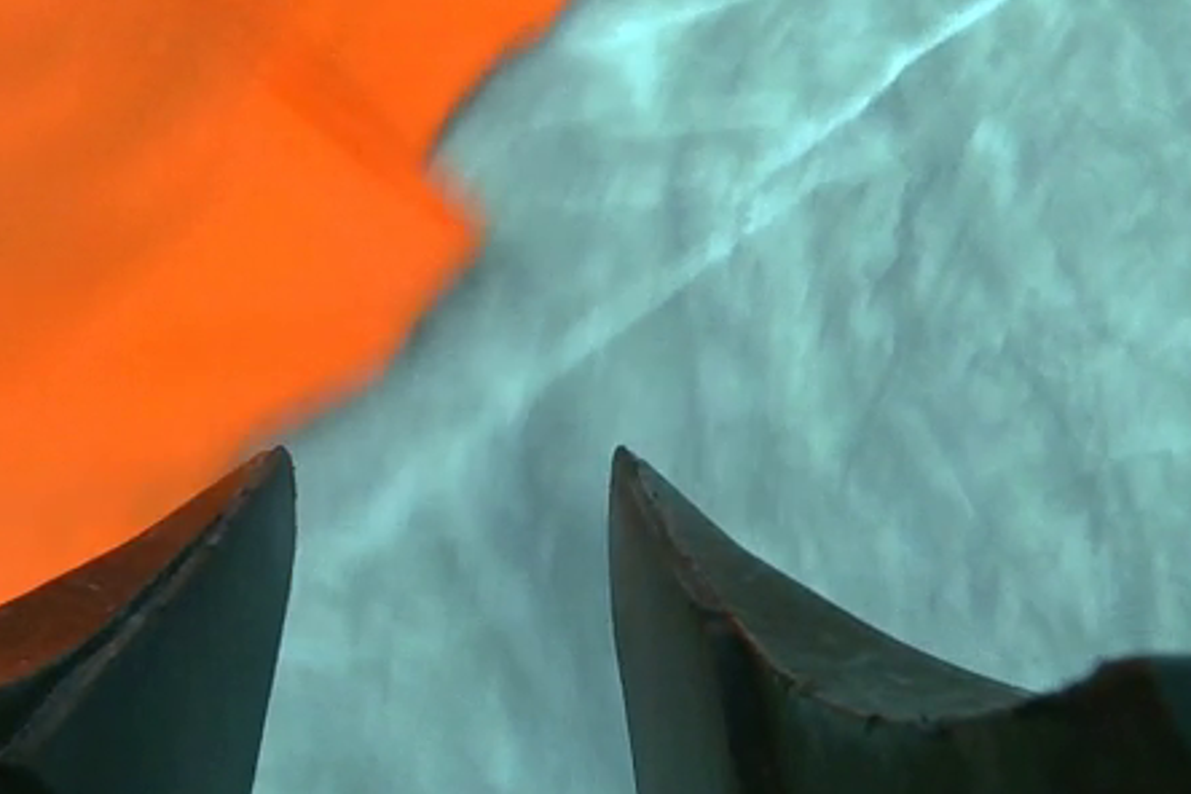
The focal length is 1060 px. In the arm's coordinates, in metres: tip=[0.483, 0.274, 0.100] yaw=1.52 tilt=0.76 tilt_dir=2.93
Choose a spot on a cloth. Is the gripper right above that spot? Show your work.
Cloth: at (44, 38)
Spot straight below the gripper: (410, 391)
Error right in the image ≈ -0.068 m
Error up in the image ≈ 0.070 m
Image right, in the arm's axes = (cos(yaw), sin(yaw)) = (cos(1.52), sin(1.52)) = (0.051, 0.999)
Image up, in the arm's axes = (-sin(yaw), cos(yaw)) = (-0.999, 0.051)
Move = error right × image right + error up × image up = -0.068 × (0.051, 0.999) + 0.070 × (-0.999, 0.051) = (-0.073, -0.064) m
Target = tip + move = (0.483, 0.274) + (-0.073, -0.064) = (0.410, 0.210) m
Distance to move = √((-0.073)² + (-0.064)²) = 0.097 m
Lined up (within 0.02 m)? 0.097 ≥ 0.02, so no
